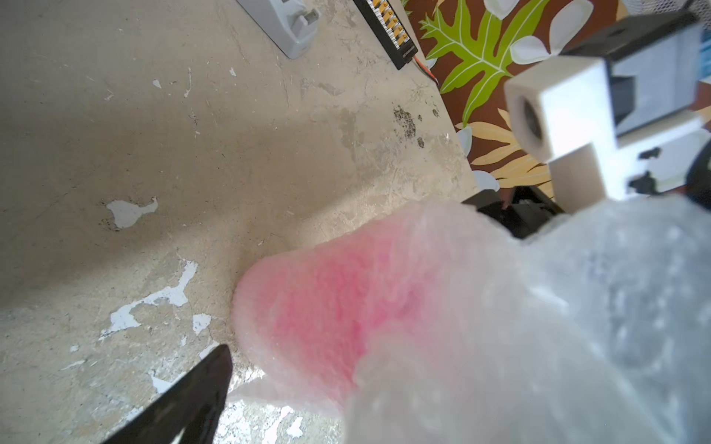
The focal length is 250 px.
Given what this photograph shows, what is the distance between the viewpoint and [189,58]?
24.1 cm

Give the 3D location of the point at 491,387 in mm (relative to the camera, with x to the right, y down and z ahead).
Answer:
(39, 45, 70)

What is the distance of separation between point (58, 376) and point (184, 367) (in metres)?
0.07

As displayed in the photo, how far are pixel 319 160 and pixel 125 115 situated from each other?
17.8 centimetres

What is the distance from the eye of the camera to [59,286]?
164mm

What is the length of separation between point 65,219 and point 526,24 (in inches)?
26.00

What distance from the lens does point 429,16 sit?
548 mm

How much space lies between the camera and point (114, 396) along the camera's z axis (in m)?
0.17

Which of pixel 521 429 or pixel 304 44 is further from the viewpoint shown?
pixel 304 44

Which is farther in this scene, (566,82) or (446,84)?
(446,84)

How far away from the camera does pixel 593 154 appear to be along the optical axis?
3.69 inches

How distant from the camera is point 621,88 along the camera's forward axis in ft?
0.27

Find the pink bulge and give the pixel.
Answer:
[326,303]

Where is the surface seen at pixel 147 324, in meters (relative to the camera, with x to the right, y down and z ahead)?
(-0.155, 0.074, 0.186)

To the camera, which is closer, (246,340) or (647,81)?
(647,81)

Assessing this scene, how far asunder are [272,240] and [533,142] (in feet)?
0.73

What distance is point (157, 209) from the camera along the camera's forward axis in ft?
0.67

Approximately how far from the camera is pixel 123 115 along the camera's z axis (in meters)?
0.20
